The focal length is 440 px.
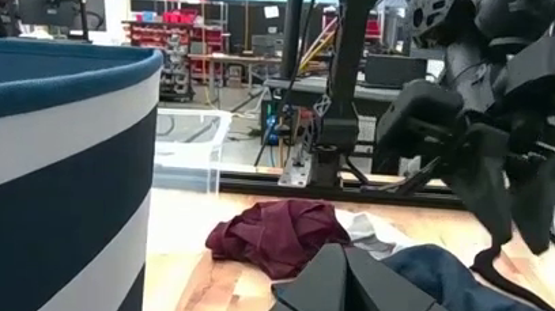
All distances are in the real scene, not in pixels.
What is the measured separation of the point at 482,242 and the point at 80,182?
2.546 ft

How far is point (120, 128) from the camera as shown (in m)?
0.24

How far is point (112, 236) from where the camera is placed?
27.0cm

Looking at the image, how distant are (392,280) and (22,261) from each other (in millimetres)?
163

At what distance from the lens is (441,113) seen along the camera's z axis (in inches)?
12.81

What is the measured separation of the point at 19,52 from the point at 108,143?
7.22 inches

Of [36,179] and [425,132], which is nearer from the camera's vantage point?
[36,179]

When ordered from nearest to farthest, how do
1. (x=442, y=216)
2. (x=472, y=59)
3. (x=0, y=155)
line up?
(x=0, y=155)
(x=472, y=59)
(x=442, y=216)

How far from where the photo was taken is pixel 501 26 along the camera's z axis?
14.45 inches

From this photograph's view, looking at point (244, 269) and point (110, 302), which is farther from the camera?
point (244, 269)

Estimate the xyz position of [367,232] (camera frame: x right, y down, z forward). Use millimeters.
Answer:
(156, 134, 745)

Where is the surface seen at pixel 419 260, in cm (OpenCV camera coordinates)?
(20.4, 15.1, 61.3)

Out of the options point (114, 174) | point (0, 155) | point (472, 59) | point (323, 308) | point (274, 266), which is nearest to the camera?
point (323, 308)

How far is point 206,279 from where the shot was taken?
630mm

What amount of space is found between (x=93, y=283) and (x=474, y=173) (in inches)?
10.50

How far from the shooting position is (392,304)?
0.235ft

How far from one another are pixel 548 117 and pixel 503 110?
3.2 cm

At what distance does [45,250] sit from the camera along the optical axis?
0.20m

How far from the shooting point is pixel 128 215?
0.970 ft

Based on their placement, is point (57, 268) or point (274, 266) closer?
point (57, 268)

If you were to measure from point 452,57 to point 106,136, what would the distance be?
0.33 metres

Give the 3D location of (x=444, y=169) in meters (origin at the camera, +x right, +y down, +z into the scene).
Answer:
(0.130, 0.011, 0.337)

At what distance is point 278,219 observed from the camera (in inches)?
24.90
